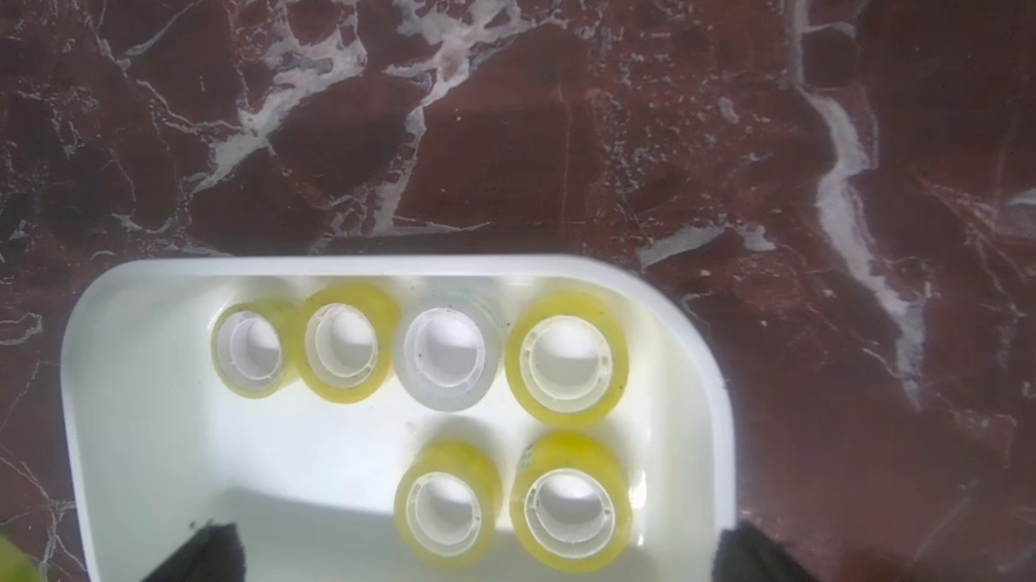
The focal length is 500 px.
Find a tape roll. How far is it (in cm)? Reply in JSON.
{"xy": [569, 492], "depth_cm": 22.1}
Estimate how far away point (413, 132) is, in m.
0.22
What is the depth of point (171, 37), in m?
0.24
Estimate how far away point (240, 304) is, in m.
0.23
